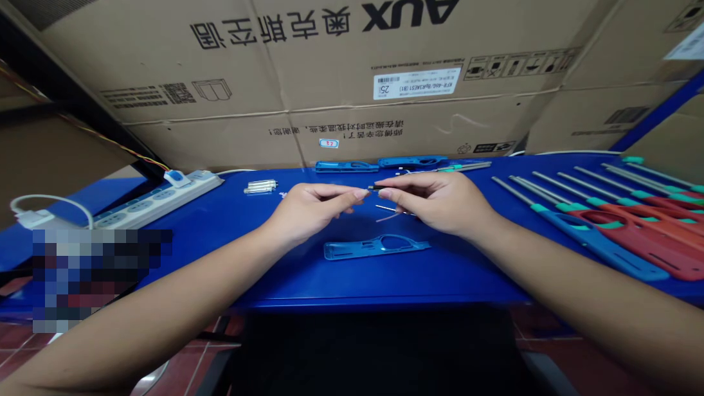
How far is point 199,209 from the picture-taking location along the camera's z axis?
0.429 m

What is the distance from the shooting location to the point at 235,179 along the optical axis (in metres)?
0.491

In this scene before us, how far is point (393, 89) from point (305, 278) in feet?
1.425

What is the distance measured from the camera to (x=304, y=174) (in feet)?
1.752

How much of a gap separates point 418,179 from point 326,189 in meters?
0.106

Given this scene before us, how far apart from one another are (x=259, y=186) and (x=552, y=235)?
52.0cm

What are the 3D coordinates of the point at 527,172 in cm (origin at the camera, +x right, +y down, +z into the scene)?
(36.2, -6.9, 44.5)

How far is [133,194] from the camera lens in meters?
0.476

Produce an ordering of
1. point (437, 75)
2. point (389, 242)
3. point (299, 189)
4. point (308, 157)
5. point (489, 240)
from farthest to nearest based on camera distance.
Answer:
point (308, 157) → point (437, 75) → point (389, 242) → point (299, 189) → point (489, 240)

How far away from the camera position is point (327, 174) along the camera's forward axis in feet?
1.634

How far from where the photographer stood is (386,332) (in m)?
0.340

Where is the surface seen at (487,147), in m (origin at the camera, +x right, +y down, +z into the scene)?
(0.317, -0.157, 0.502)

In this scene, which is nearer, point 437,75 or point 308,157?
point 437,75

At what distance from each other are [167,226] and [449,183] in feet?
1.631

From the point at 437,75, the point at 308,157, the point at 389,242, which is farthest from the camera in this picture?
the point at 308,157

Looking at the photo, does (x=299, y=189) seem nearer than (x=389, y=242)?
Yes

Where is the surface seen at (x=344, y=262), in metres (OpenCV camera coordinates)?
(-0.011, 0.117, 0.284)

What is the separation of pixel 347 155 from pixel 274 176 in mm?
199

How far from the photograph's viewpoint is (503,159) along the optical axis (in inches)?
20.09

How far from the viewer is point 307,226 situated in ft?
0.727

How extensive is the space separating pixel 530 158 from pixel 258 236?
62.8 centimetres

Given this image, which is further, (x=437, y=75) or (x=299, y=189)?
(x=437, y=75)

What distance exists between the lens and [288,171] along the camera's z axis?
0.533 meters
